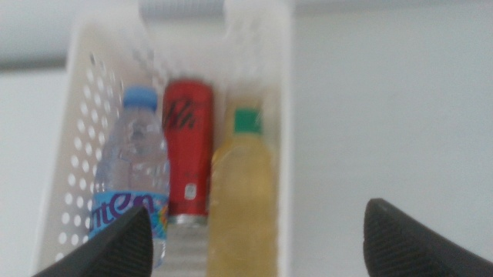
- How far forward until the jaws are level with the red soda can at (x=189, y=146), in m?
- About 0.211m
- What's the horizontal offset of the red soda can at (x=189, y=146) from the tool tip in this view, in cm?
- Left 5.9cm
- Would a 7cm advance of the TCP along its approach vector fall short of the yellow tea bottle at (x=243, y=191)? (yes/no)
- Yes
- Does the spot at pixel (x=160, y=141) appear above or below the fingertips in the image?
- Above
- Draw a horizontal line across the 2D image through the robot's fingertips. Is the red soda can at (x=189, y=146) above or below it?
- Above
